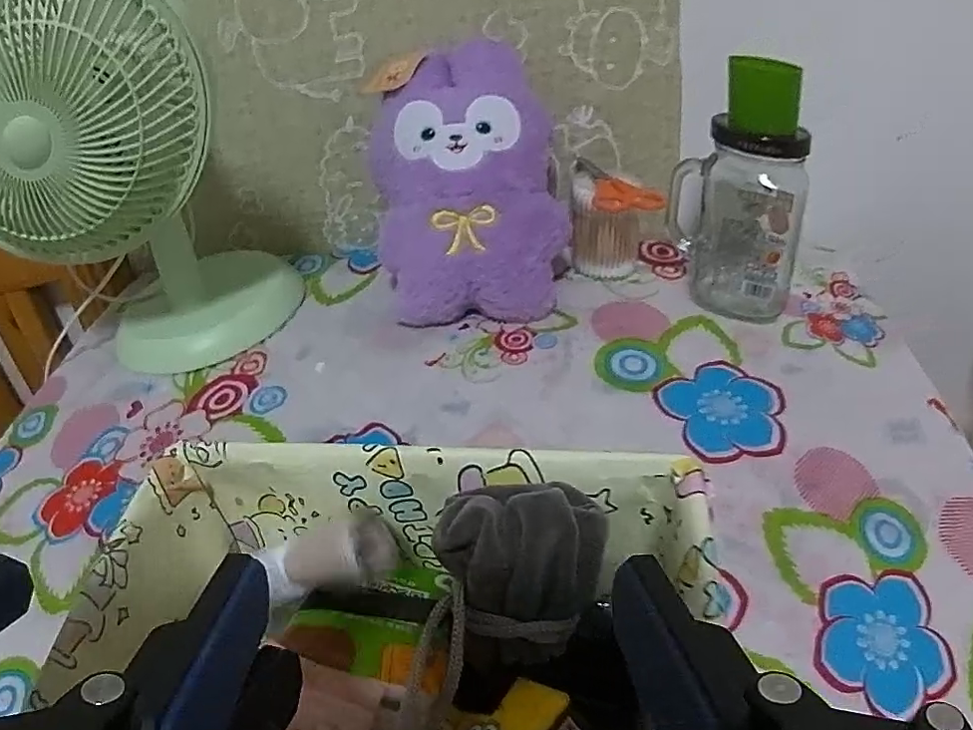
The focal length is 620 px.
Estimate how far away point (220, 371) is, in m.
0.436
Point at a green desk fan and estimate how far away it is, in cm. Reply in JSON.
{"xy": [64, 81], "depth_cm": 26.2}
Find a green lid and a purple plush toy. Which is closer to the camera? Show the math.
Green lid: pixel (762, 86), depth ~ 30.9 cm
Purple plush toy: pixel (474, 225), depth ~ 40.2 cm
Compare the depths: 30.9 < 40.2
Closer: green lid
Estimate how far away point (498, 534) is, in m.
0.177
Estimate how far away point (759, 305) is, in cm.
39.0
